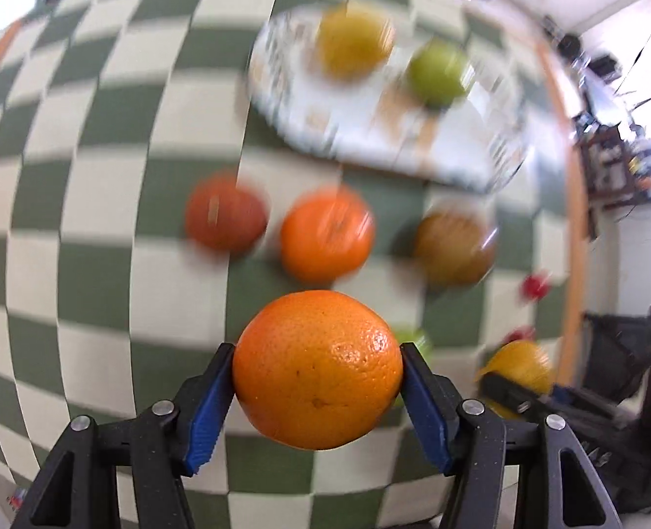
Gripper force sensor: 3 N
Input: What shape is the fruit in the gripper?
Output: It is round, like a ball.
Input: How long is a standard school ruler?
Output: A standard school ruler is about 30 centimetres long.
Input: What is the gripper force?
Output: 3 N
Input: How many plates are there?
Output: There is one plate.
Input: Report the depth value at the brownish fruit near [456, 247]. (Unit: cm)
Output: 20.3 cm
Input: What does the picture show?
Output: A gripper holds an orange above a table with a green-and-white checkered cloth, several other fruits and a patterned plate.
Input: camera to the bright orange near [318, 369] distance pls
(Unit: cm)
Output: 8.7 cm
